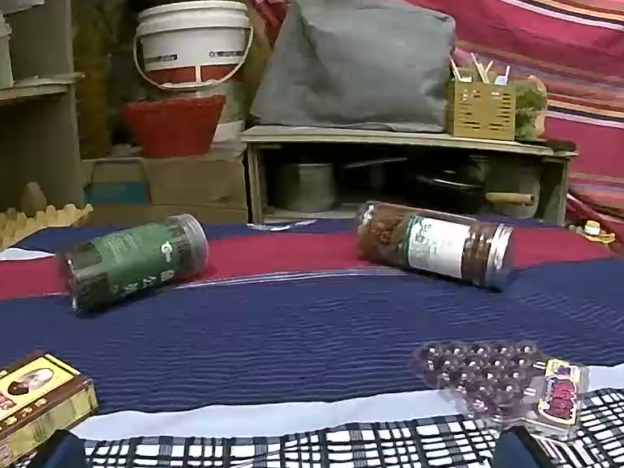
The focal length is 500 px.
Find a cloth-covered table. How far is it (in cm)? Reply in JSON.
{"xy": [287, 347], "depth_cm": 34.1}
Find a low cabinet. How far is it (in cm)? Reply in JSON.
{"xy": [400, 170], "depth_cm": 118.8}
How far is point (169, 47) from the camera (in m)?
1.101
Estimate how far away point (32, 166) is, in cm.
93.6
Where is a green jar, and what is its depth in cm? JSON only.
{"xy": [134, 262], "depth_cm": 40.3}
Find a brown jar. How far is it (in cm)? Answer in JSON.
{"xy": [436, 244], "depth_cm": 42.1}
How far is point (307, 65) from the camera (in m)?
1.113
